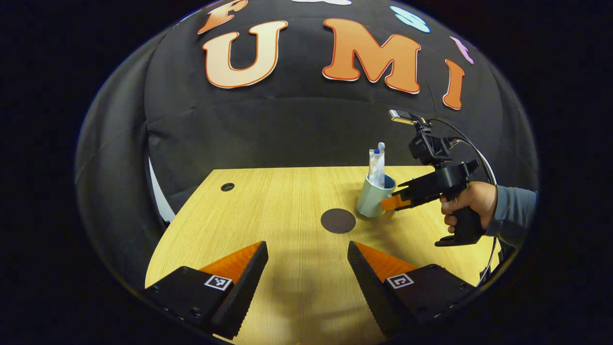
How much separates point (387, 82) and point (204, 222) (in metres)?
0.80

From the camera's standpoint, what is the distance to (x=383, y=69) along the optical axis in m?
0.37

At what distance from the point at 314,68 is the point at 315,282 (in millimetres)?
651

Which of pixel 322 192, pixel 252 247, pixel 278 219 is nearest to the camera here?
pixel 252 247

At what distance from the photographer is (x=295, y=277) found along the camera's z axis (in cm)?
25.2

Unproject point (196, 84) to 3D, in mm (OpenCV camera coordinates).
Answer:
(-419, -388, 391)

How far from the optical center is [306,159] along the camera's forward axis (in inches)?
24.24

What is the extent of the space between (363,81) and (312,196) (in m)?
0.48

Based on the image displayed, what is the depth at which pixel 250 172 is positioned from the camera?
61.2 centimetres

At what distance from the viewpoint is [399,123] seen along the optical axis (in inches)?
20.13

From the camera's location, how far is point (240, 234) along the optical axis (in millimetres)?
353

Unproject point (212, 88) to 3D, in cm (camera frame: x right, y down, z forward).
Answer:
(-34.4, -35.6, 41.5)

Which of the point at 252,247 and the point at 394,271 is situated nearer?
the point at 394,271

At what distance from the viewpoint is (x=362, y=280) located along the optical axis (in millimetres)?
92

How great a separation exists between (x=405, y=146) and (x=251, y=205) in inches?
25.98

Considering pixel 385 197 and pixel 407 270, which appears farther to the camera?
pixel 385 197

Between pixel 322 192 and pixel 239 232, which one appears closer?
pixel 239 232

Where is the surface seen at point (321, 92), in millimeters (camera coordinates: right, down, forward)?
(49, -305, 454)

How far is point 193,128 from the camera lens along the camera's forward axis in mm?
501

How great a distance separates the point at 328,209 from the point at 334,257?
0.17 meters

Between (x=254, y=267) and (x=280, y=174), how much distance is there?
509 mm

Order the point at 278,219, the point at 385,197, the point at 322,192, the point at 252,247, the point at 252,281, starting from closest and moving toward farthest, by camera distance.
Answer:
1. the point at 252,281
2. the point at 252,247
3. the point at 385,197
4. the point at 278,219
5. the point at 322,192

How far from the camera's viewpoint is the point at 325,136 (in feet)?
1.83
